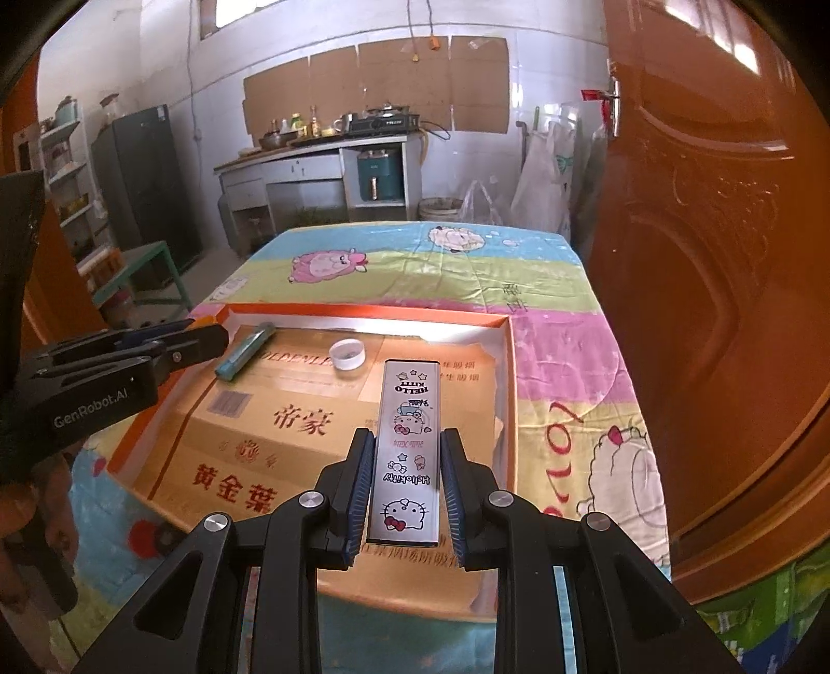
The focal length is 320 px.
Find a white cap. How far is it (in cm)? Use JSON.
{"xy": [347, 354], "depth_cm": 27.2}
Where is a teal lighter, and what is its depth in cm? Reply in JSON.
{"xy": [226, 370], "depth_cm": 25.9}
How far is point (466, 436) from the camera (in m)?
0.211
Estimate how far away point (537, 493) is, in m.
0.181
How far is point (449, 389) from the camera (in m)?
0.243
